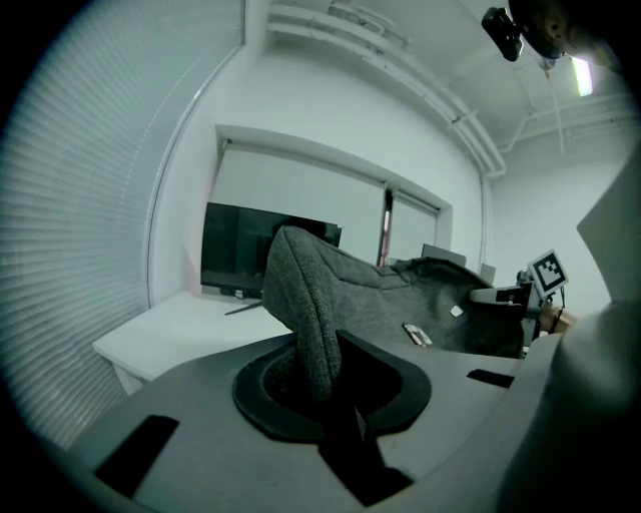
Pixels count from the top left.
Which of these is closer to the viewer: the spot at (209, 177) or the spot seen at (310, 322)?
the spot seen at (310, 322)
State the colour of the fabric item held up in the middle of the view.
The fabric item is dark grey.
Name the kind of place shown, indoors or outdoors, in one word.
Indoors
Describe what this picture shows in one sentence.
A fisheye view from a gripper shows a dark grey fabric item in front of it, in a white room with a monitor on a white desk, window blinds and pipes along the ceiling.
